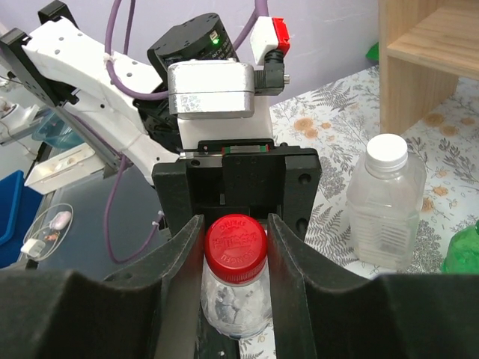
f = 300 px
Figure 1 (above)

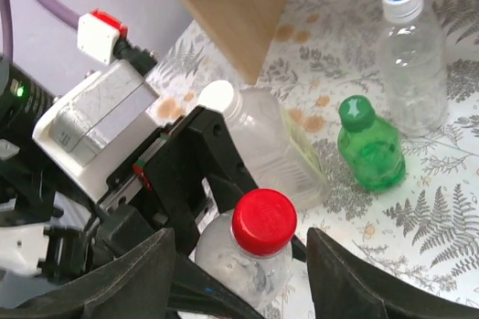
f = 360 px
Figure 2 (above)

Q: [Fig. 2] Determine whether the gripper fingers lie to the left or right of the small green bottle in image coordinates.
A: Left
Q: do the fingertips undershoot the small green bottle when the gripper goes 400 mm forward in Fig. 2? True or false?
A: False
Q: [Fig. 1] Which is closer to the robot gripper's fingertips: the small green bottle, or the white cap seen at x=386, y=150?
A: The white cap
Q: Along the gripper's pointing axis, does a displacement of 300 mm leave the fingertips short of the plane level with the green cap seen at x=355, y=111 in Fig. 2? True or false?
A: False
